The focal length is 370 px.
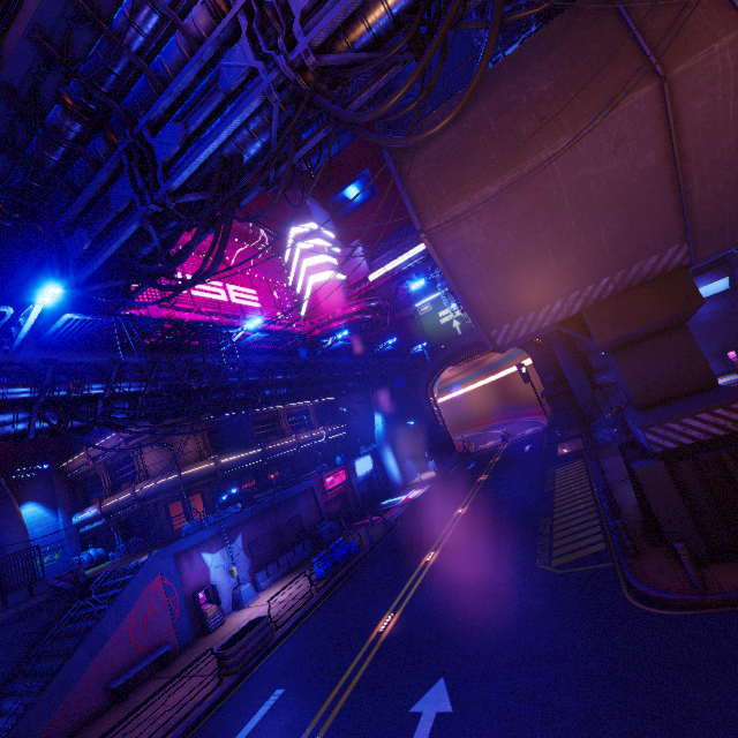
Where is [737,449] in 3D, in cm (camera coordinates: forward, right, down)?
(941, 940, 204)

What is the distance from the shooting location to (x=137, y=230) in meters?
11.2

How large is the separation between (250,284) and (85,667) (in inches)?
1324

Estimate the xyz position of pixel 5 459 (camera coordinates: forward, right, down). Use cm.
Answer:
(2966, -2924, 728)

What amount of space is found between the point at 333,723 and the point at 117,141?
16853 mm

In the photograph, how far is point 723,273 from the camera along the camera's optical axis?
103ft

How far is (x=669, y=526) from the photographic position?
10.0m

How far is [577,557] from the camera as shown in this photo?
499 inches

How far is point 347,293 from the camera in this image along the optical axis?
50562 mm

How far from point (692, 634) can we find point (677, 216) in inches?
384

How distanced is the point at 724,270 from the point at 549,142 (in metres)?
34.6

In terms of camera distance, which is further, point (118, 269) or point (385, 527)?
point (385, 527)

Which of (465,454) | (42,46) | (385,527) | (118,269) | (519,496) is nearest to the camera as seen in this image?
(42,46)

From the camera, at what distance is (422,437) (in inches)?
1698

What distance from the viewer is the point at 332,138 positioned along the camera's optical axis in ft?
28.2

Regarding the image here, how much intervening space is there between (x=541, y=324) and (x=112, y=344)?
15088 millimetres

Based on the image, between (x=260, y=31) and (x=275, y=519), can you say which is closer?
(x=260, y=31)

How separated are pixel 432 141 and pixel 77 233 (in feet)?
37.0

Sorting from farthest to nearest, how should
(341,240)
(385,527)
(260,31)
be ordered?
(341,240) > (385,527) > (260,31)

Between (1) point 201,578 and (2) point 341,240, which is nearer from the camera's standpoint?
(1) point 201,578

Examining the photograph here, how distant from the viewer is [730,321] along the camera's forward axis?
32.0 m

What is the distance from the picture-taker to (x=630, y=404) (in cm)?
1262

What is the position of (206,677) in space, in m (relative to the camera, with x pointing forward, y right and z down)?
(12.68, -5.57, 10.60)
